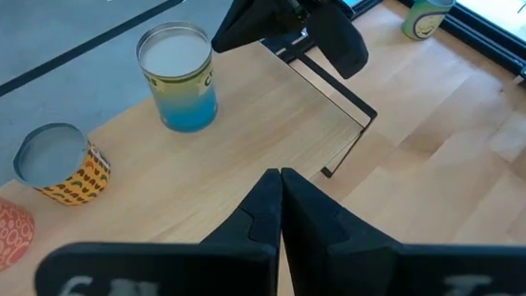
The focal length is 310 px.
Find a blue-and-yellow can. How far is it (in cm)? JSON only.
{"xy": [174, 47], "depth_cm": 28.3}
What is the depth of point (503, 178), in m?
0.488
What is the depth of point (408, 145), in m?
0.513
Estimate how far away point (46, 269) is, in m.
0.036
